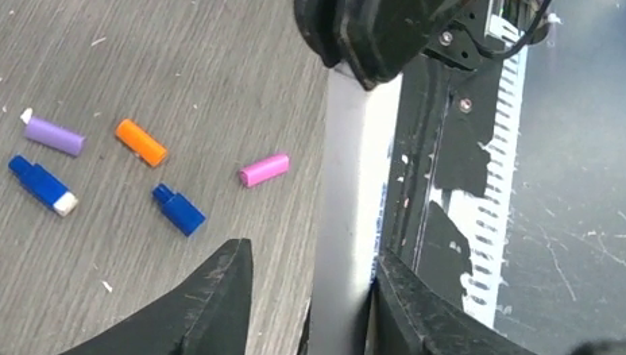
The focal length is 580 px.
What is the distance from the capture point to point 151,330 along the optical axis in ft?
0.283

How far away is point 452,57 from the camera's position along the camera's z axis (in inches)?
17.73

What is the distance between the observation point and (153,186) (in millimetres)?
342

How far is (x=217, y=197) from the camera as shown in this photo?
35.5 cm

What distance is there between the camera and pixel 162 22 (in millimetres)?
379

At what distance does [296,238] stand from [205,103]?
4.05 inches

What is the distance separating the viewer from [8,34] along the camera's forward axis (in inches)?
13.34

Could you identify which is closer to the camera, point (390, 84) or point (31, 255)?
point (390, 84)

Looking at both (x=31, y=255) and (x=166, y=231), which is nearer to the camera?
(x=31, y=255)

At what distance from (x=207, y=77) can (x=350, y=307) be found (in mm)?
288

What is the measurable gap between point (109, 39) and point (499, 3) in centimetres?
32.5

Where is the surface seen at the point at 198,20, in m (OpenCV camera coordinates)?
(-0.076, -0.104, 0.389)

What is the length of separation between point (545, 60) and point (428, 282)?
0.238m

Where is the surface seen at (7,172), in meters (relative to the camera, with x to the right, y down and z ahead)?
(-0.166, -0.003, 0.315)

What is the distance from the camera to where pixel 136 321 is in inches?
3.59

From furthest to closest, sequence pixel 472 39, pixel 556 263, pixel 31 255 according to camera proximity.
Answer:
pixel 472 39 → pixel 556 263 → pixel 31 255

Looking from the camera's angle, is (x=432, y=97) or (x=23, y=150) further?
(x=432, y=97)

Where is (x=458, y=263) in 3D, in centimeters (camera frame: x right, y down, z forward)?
(10.0, 5.9, 40.0)

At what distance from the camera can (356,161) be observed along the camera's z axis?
102 mm

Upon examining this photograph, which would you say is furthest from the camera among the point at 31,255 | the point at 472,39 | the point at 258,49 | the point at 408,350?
the point at 472,39

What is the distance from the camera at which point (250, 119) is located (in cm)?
37.9

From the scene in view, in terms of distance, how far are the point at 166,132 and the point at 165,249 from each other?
7.2cm

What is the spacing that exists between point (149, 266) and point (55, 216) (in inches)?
2.24
